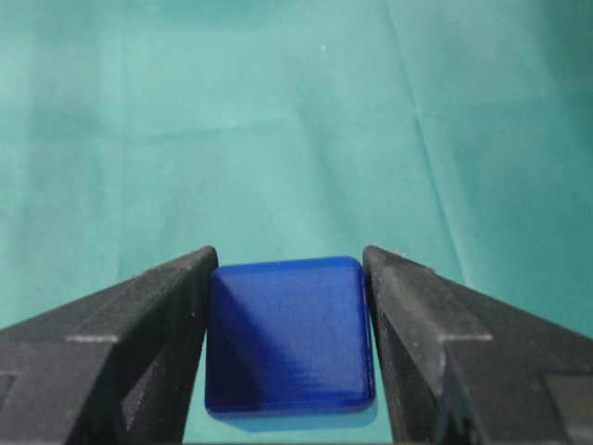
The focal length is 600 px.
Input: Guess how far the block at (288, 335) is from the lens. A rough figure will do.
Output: 13 centimeters
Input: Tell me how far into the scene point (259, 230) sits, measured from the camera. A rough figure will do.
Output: 43 centimeters
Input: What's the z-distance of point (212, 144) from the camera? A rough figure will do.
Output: 46 centimeters
